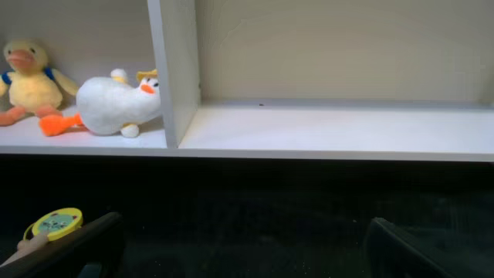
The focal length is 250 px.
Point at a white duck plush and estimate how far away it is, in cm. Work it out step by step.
Location: (117, 106)
Edge pixels: (99, 77), (99, 134)
Apparent size = 134 − 77 = 57 px
Real size ≈ 7.2 cm
Distance from the camera = focal length × real size ÷ apparent size = 250 × 7.2 ÷ 57 = 31.6 cm
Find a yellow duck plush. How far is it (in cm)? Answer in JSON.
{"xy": [33, 79], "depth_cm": 36.3}
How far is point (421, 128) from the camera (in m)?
0.37
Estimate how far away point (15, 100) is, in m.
0.36
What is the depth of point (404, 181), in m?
0.37
